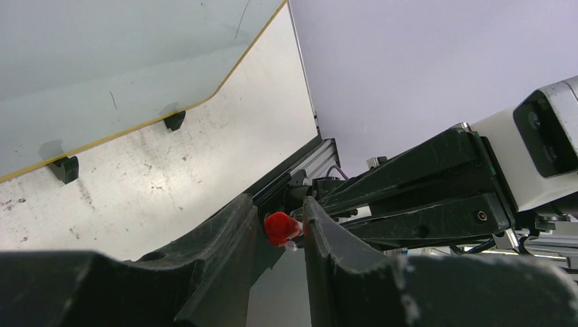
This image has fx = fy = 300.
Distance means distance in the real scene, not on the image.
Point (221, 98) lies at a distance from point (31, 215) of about 0.297m.
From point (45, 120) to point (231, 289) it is 0.210m.
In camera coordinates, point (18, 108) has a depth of 0.182m.
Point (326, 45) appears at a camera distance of 0.758m.
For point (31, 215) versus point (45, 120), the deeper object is point (31, 215).
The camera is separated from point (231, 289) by 0.088m.
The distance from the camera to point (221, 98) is 0.484m.
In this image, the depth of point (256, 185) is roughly 0.547m.
